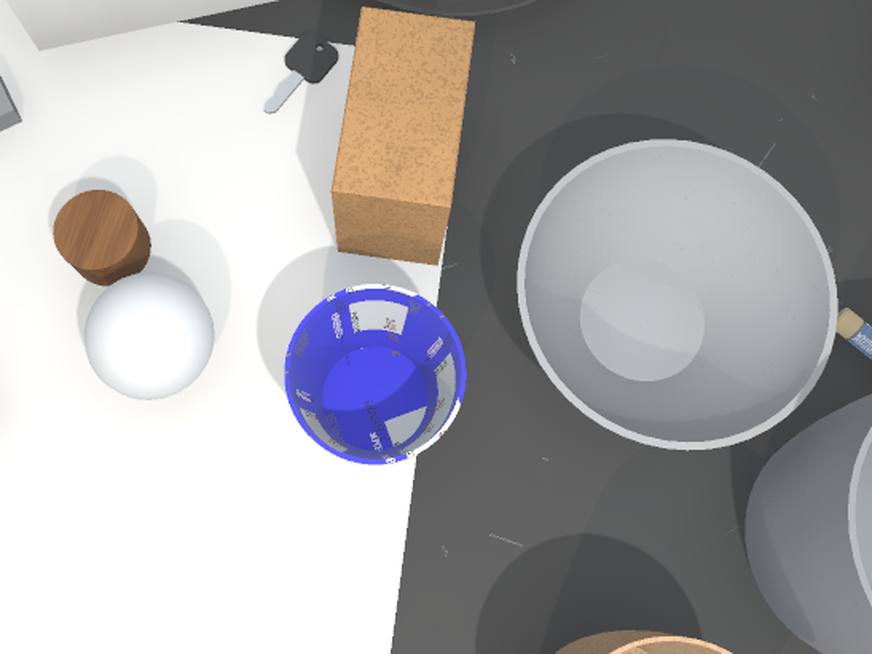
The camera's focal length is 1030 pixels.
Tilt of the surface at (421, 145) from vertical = 90 deg
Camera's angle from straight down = 13 deg
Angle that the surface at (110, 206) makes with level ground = 0 deg
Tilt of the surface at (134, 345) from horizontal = 21 deg
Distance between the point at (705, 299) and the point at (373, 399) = 16.4 cm
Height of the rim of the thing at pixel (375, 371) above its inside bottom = 6.8 cm
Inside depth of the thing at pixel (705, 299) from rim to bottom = 5.8 cm
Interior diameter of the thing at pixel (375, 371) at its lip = 6.9 cm
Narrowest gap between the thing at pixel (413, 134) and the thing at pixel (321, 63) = 2.2 cm
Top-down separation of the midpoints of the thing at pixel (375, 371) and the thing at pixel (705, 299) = 13.2 cm
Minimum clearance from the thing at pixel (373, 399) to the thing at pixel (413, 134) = 3.2 cm
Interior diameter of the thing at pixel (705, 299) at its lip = 12.8 cm
